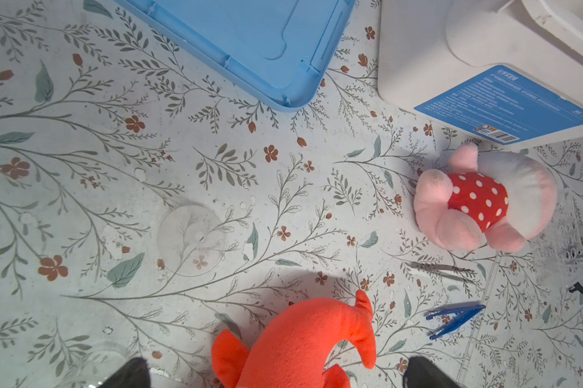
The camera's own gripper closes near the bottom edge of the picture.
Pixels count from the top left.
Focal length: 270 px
[INFO] left-right and up-down from the tool axis to the white bin at (530, 60): Right by 222 mm, up by 96 mm.
[INFO] the white bin at (530, 60) distance along gripper axis: 207 mm.
